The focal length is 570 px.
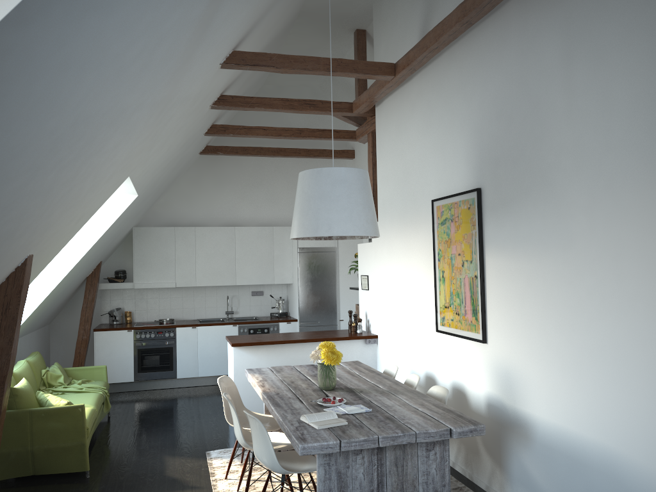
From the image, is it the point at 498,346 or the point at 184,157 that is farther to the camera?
the point at 184,157

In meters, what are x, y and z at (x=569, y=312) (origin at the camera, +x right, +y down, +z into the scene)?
(1.45, 0.40, 3.39)

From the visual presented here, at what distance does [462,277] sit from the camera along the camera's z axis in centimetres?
458

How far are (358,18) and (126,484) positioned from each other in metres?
5.67

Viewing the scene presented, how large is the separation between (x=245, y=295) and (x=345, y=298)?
1.66 m

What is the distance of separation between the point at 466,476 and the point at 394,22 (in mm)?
4456

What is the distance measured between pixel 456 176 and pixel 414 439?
2.32 meters

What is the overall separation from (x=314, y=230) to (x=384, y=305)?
2.50 m

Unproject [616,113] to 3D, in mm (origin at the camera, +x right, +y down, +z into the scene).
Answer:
(1534, -703, 3020)

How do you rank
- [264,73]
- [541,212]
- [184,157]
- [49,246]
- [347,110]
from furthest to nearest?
[264,73]
[184,157]
[347,110]
[49,246]
[541,212]

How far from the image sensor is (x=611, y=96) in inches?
120

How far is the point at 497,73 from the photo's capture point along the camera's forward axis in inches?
162

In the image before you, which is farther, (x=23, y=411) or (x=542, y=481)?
(x=23, y=411)

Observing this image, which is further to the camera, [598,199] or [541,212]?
[541,212]

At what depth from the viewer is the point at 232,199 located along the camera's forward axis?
9263mm

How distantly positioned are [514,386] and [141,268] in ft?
19.8

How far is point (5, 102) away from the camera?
6.63 ft

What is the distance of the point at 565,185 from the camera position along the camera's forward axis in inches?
134

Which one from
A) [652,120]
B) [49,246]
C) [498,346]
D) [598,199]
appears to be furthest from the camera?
[49,246]

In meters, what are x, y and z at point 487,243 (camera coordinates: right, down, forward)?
(1.20, -0.02, 4.28)

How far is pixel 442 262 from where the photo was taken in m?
4.93

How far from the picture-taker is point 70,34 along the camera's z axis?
6.78 feet

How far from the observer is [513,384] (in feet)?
13.0
